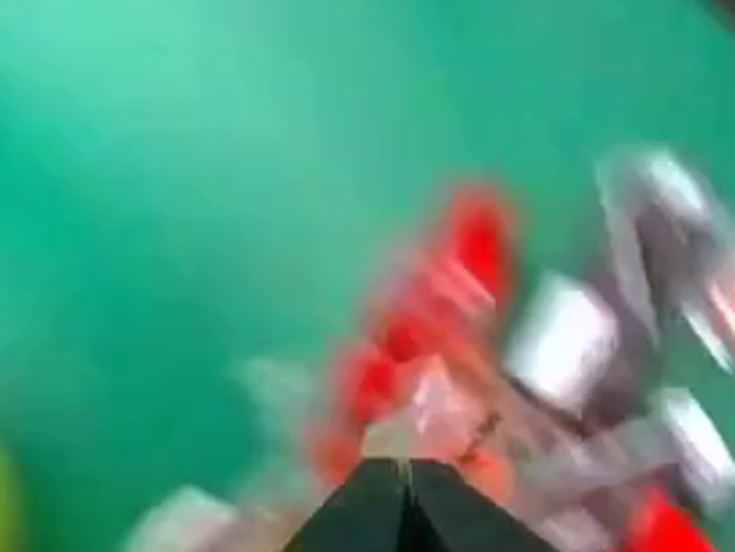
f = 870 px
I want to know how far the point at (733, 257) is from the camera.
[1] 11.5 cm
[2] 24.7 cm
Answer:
[2] 24.7 cm
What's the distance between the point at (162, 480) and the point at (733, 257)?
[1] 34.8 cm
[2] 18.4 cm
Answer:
[2] 18.4 cm
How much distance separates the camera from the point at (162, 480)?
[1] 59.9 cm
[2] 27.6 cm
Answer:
[2] 27.6 cm
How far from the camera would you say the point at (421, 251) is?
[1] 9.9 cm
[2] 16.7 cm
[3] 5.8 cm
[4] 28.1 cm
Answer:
[4] 28.1 cm
